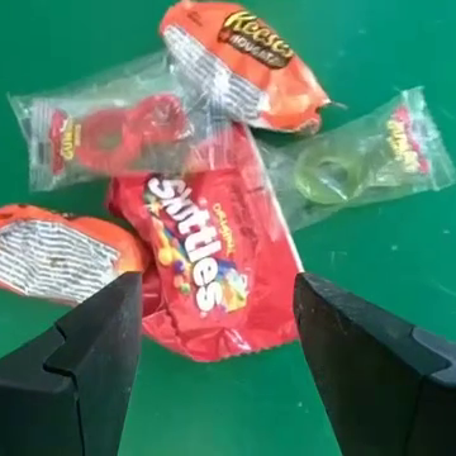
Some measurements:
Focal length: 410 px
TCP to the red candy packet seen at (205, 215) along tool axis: 44 mm
